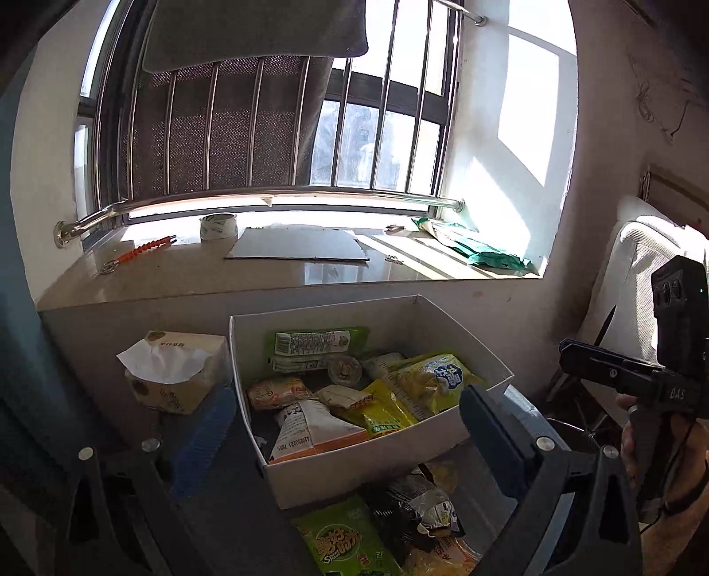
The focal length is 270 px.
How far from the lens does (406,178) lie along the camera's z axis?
2.687ft

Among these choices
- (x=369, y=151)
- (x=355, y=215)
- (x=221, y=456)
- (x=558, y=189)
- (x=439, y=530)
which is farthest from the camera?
(x=355, y=215)

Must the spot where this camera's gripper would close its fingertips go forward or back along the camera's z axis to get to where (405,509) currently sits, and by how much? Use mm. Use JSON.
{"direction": "forward", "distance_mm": 51}

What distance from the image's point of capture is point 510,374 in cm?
28.0

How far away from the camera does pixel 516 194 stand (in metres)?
0.668

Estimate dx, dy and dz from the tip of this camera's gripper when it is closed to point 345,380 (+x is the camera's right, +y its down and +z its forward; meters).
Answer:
(-0.005, 0.070, 0.251)

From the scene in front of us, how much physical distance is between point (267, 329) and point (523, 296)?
644mm

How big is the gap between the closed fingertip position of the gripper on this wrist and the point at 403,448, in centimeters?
14.9

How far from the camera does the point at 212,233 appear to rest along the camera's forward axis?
1.839 ft

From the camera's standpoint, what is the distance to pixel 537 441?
6.3cm

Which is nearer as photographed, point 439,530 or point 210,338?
point 439,530

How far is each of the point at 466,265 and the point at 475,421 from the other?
1.880ft

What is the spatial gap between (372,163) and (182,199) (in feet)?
1.913

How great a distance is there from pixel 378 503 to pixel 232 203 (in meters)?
0.816

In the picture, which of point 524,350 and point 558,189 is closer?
point 558,189

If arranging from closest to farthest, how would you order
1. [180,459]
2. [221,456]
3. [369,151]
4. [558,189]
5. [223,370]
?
[180,459] → [221,456] → [223,370] → [558,189] → [369,151]

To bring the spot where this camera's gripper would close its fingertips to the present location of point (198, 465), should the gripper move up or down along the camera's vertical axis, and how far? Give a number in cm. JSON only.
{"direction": "down", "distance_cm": 1.8}

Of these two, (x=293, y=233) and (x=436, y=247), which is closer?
(x=293, y=233)

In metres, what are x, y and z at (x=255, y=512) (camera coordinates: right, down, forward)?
(-0.100, 0.219, 0.216)

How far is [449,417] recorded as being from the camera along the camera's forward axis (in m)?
0.237

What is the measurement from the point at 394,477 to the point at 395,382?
0.146 metres

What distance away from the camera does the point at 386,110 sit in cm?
68.8

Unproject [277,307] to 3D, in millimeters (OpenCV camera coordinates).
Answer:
(-111, 1, 410)

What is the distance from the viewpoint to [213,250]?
1.681ft

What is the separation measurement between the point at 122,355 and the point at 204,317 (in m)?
0.150

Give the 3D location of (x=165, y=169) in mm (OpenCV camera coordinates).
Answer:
(-526, -393, 576)

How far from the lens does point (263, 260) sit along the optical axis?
489 millimetres
